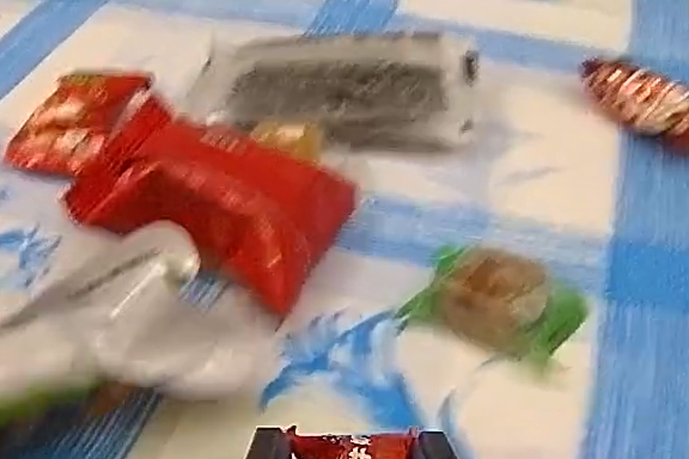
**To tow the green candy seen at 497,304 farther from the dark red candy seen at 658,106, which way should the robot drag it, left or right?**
left

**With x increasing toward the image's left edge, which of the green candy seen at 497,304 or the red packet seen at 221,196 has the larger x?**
the red packet

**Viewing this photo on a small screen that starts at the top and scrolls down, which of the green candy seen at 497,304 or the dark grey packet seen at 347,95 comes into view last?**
the green candy

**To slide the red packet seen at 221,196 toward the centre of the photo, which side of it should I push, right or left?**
left

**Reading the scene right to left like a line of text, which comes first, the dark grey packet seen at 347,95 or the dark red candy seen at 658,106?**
the dark red candy

